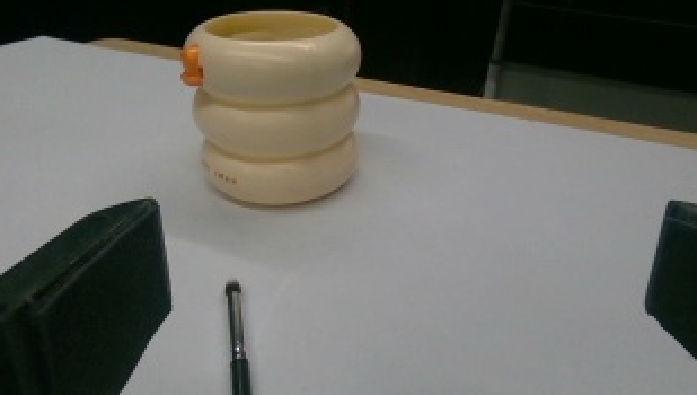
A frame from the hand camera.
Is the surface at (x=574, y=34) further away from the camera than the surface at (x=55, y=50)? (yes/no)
Yes.
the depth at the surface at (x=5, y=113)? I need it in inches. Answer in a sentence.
I'd estimate 16.6 in.
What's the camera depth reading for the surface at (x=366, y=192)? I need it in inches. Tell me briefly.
12.5 in, roughly.
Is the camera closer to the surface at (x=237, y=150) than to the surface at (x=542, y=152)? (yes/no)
Yes.
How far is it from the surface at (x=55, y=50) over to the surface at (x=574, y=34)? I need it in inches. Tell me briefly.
Roughly 56.7 in.
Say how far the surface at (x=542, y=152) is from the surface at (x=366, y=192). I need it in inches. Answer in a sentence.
My estimate is 6.0 in.
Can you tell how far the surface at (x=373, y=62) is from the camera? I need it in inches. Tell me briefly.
Looks like 75.0 in.
